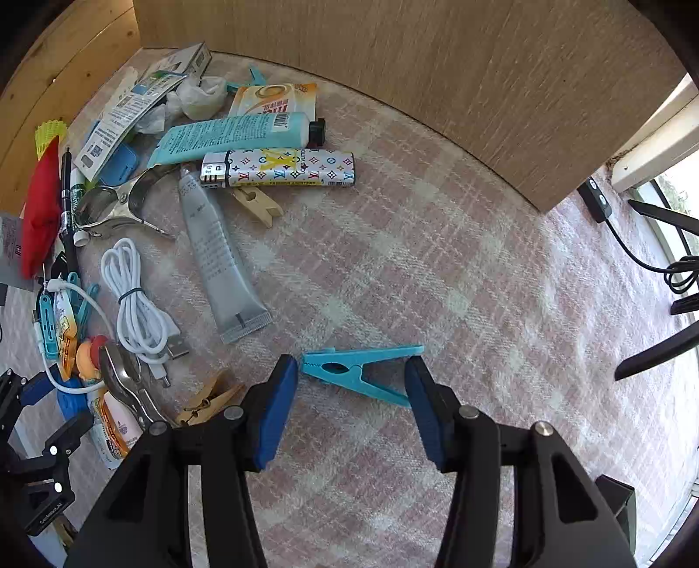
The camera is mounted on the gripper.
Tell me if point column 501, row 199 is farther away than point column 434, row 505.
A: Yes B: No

A

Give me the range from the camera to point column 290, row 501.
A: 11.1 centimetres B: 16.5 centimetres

A

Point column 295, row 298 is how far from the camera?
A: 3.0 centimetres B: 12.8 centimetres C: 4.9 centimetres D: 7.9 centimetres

B

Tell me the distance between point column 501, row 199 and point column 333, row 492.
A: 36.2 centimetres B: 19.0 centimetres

B

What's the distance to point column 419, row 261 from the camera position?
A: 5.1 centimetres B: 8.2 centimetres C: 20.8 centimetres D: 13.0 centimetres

D

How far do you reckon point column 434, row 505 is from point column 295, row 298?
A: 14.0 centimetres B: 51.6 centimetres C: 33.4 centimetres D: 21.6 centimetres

A

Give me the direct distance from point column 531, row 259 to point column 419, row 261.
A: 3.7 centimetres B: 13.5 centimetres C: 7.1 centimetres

C

